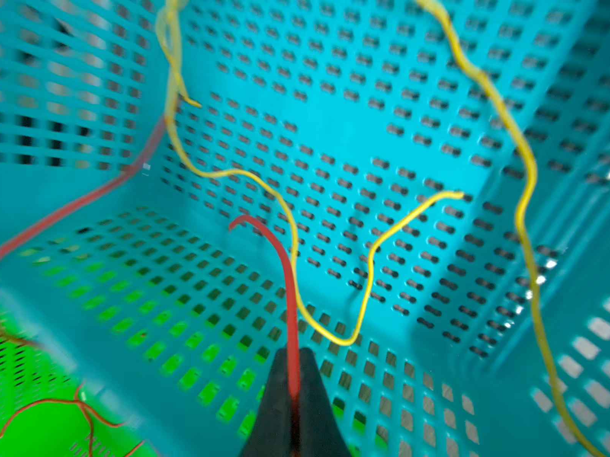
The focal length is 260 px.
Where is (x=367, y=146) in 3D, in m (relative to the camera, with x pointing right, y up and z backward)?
(0.035, 0.044, -0.146)

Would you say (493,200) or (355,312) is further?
(355,312)

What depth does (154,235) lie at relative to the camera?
0.565 feet

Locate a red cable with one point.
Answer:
[291,297]

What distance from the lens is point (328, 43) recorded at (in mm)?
141

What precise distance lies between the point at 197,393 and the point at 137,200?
0.145 metres

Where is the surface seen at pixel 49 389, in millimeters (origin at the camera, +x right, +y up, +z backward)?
(-265, -156, -253)

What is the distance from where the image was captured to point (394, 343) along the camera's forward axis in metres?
0.155

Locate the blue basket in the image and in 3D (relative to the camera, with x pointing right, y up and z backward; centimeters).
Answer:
(332, 115), at (1.6, 6.2, -14.8)

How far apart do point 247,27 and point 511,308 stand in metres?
0.213

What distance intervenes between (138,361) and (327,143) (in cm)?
14.0

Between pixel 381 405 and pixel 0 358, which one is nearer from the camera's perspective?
pixel 381 405

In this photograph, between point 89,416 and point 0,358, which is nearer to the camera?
point 0,358

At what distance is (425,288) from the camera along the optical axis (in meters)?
0.151

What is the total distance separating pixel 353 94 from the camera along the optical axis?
148mm

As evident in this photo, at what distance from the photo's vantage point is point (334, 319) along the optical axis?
158mm

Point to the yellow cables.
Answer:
[530,171]

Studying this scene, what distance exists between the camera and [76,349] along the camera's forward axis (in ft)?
0.339

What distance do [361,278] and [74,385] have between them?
34.3 centimetres

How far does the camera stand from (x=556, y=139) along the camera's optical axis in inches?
4.80
